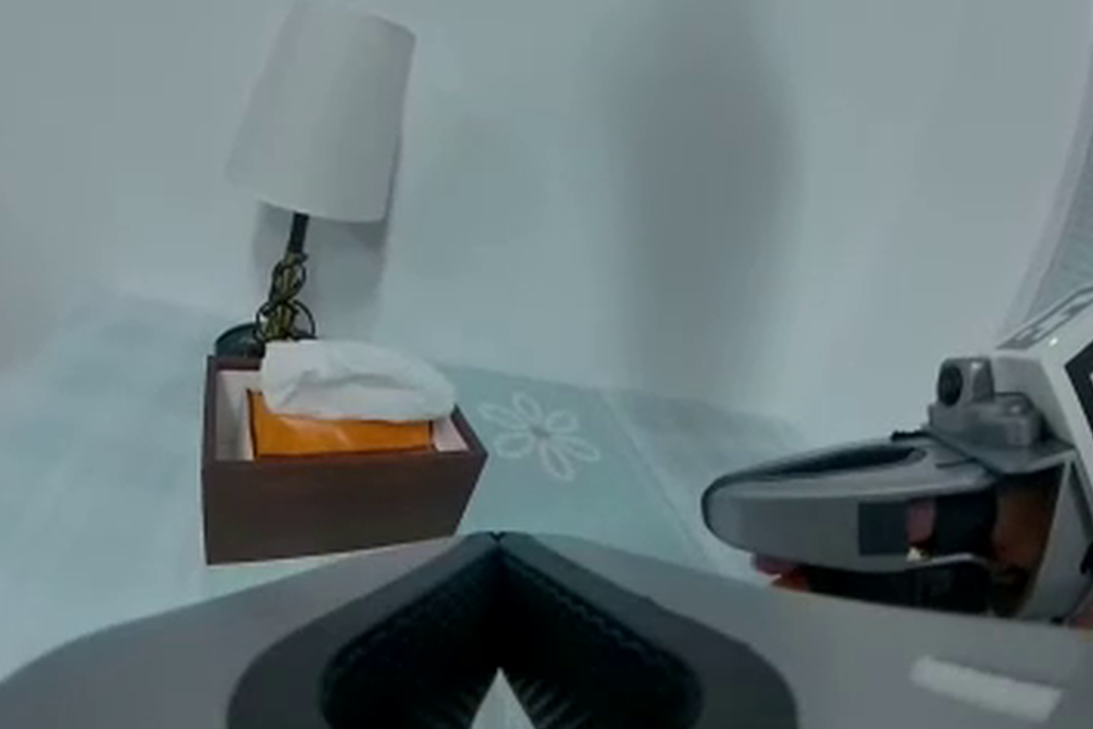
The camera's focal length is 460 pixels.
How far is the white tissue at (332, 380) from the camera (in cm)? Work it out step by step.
Physical size ≈ 13.6 cm
Edge pixels: (260, 377), (448, 385)
Apparent size = √((448 - 260)² + (385 - 377)²) = 188 px
Distance from the camera = focal length · physical size / apparent size = 460 · 13.6 / 188 = 33.3 cm
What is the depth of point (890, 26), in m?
0.581
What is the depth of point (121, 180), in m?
0.451
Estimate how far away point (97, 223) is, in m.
0.460
